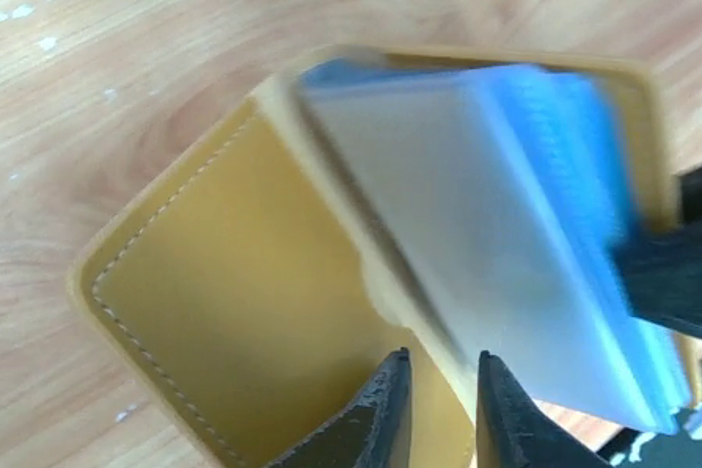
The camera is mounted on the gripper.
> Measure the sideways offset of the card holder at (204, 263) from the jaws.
4.2 centimetres left.
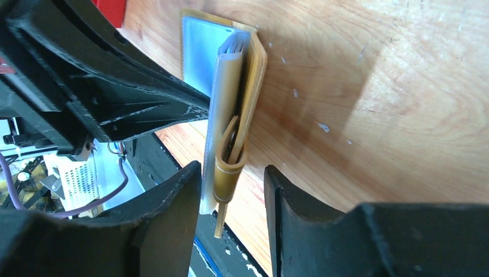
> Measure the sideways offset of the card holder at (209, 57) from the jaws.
2.0 centimetres left.
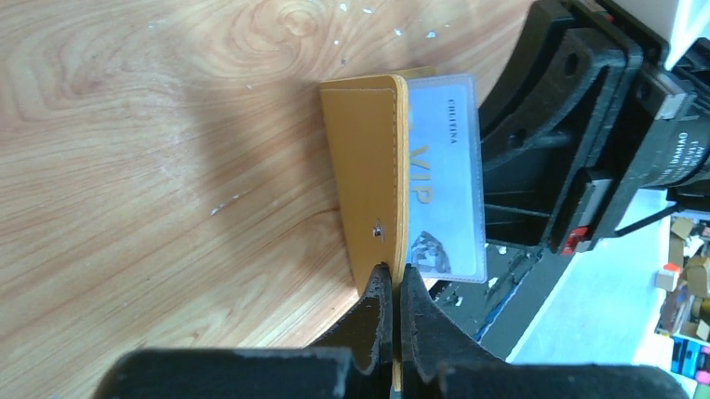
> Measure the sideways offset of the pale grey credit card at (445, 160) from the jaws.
1.8 centimetres right.
